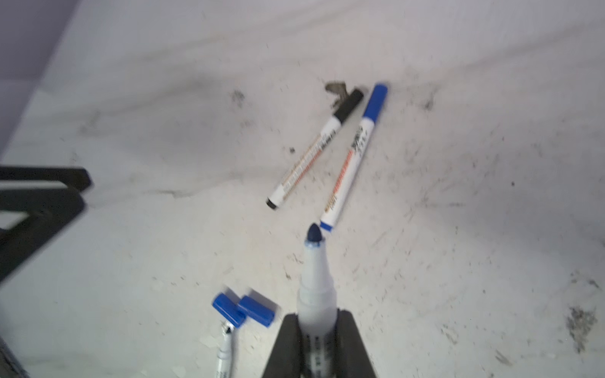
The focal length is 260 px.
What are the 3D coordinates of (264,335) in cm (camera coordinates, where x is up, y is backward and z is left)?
(-12.7, -24.6, 3.5)

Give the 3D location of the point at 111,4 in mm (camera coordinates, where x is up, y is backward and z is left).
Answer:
(285, -427, 313)

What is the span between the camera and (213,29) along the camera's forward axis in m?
0.337

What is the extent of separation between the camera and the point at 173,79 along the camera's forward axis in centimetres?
34.6

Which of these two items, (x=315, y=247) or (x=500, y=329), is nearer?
(x=315, y=247)

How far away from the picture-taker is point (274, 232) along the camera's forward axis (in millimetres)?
259

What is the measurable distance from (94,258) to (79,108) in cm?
22.3

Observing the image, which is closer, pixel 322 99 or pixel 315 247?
pixel 315 247

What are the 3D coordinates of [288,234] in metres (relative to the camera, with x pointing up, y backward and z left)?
(-0.042, -0.254, 0.013)

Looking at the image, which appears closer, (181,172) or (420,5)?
(420,5)

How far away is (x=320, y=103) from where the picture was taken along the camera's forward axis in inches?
10.44

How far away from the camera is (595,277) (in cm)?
17.0

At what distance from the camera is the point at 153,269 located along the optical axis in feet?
0.996

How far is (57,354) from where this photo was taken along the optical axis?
33.1 centimetres

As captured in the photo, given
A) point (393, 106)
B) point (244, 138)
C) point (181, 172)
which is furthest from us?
point (181, 172)

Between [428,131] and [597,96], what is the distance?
0.404 ft

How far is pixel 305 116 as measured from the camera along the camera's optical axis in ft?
0.882

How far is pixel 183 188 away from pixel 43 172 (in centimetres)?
12.8

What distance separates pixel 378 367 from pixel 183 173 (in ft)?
0.899

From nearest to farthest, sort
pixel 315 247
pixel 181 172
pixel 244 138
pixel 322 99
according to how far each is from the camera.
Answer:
pixel 315 247
pixel 322 99
pixel 244 138
pixel 181 172

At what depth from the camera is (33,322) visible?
35.6cm

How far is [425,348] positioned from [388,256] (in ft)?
0.225

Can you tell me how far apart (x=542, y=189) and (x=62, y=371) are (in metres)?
0.526
